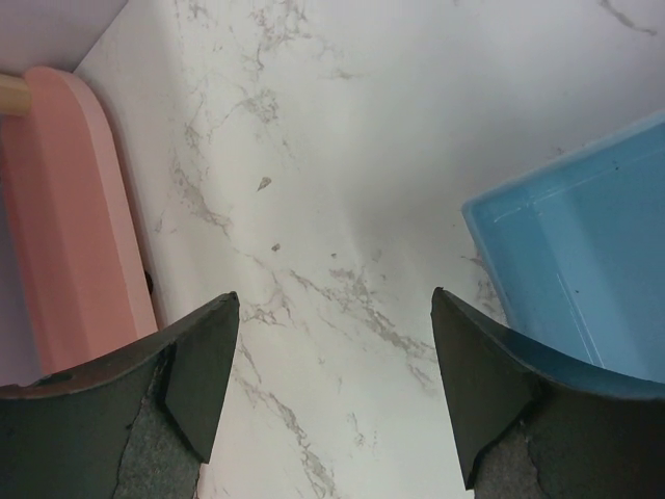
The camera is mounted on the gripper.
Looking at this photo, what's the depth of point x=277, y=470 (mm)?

about 260 millimeters

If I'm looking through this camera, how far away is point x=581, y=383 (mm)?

about 70 millimeters

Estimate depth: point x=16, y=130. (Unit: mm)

about 348 millimeters

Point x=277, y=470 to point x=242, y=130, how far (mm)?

about 215 millimeters

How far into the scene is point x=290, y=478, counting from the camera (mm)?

about 255 millimeters

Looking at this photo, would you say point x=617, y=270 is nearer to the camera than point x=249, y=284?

yep

